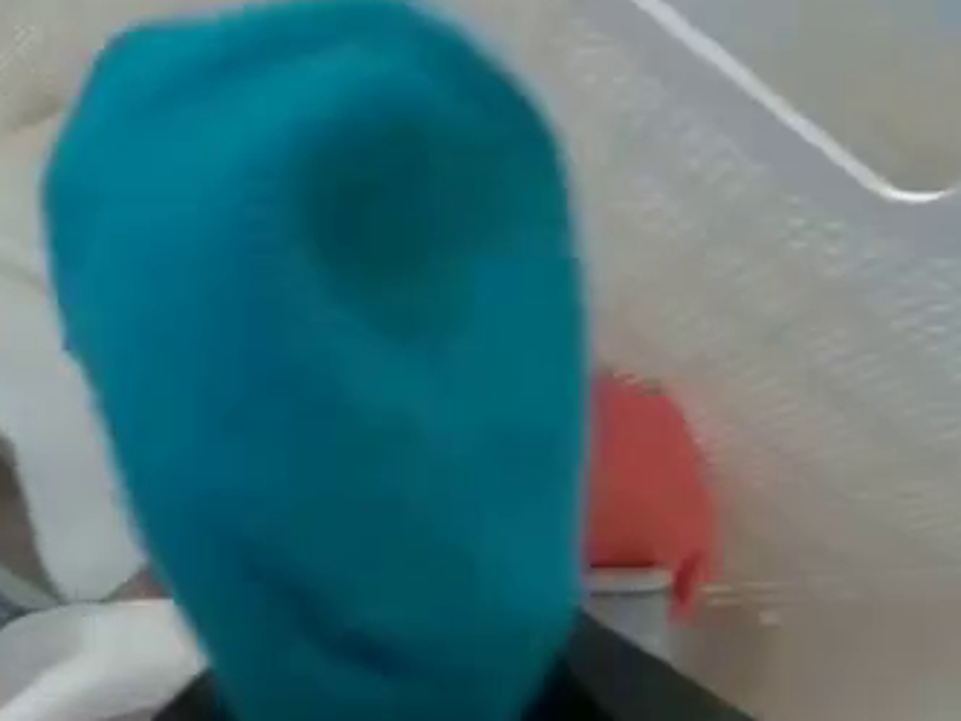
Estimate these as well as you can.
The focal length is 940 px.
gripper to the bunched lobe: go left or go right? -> left
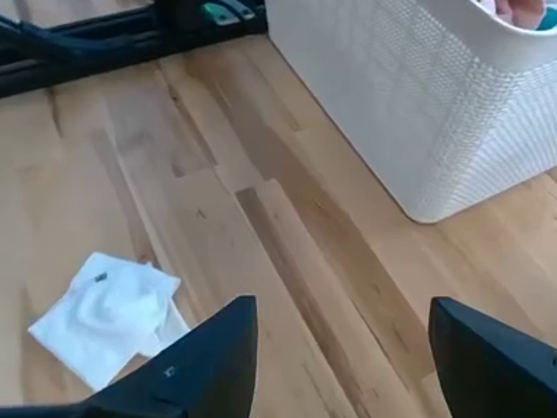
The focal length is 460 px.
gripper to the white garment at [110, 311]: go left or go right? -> left
